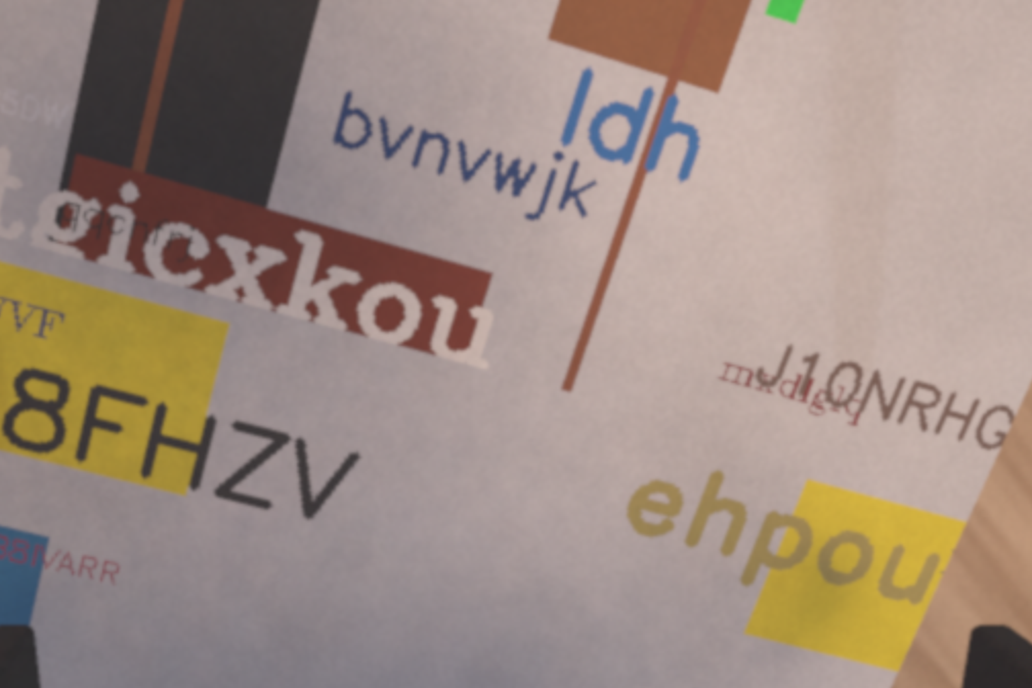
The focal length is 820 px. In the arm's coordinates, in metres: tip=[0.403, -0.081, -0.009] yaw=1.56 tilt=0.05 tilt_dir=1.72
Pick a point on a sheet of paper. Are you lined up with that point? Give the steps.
Sheet of paper: pixel (390, 287)
Where the gripper would land: (476, 580)
Error right in the picture ≈ -0.011 m
Error up in the picture ≈ 0.041 m
Picture right, in the arm's axes = (cos(yaw), sin(yaw)) = (cos(1.56), sin(1.56)) = (0.011, 1.000)
Picture up, in the arm's axes = (-sin(yaw), cos(yaw)) = (-1.000, 0.011)
Move = error right · picture right + error up · picture up = -0.011 · (0.011, 1.000) + 0.041 · (-1.000, 0.011) = (-0.041, -0.011) m
New position = tip + move = (0.403, -0.081) + (-0.041, -0.011) = (0.362, -0.092) m
Length of the move = √((-0.041)² + (-0.011)²) = 0.042 m
Lined up (within 0.02 m)? 0.042 ≥ 0.02, so no
